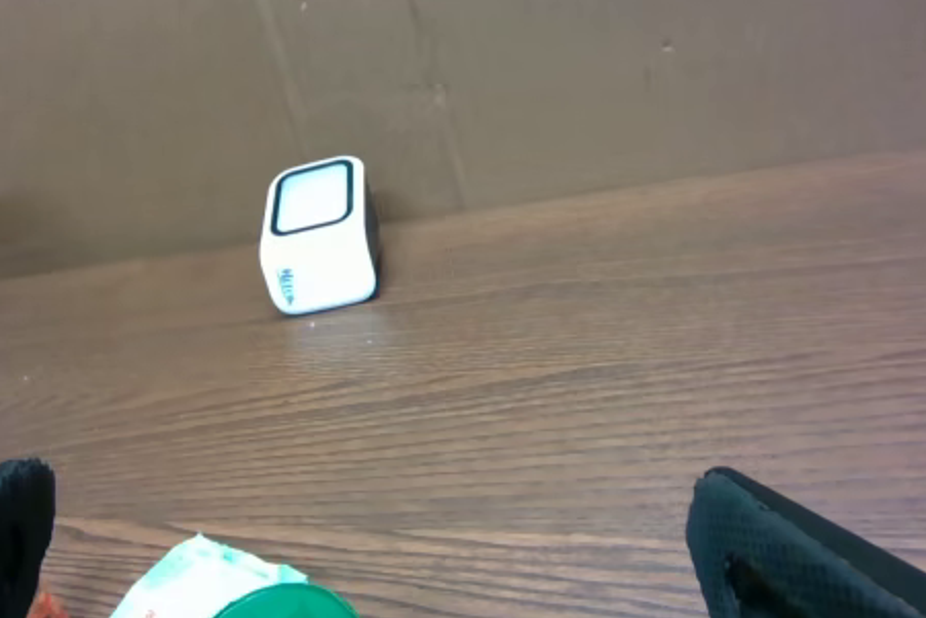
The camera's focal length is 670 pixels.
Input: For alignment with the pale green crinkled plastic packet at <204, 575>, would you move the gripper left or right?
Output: Left.
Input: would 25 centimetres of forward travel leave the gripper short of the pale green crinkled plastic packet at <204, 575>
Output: No.
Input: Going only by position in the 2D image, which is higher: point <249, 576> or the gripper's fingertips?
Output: The gripper's fingertips.
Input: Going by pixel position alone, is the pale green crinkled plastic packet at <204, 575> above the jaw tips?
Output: No.
